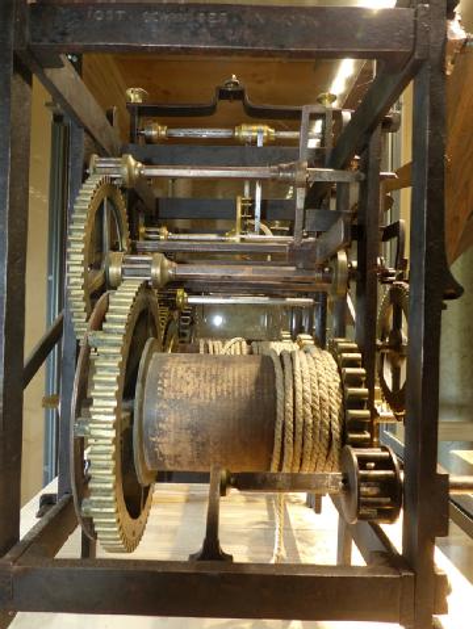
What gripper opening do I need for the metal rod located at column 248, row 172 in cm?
2 cm.
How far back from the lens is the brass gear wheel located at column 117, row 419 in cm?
113 cm.
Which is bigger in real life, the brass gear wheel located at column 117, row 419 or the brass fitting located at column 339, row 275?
The brass gear wheel.
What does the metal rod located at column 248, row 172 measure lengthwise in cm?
48 cm.
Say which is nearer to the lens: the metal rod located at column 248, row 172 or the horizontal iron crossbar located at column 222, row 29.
The horizontal iron crossbar.
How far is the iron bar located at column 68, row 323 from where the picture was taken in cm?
151 cm.
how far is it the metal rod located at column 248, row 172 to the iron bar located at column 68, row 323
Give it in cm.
45 cm.
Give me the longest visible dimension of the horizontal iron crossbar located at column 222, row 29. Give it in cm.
54 cm.
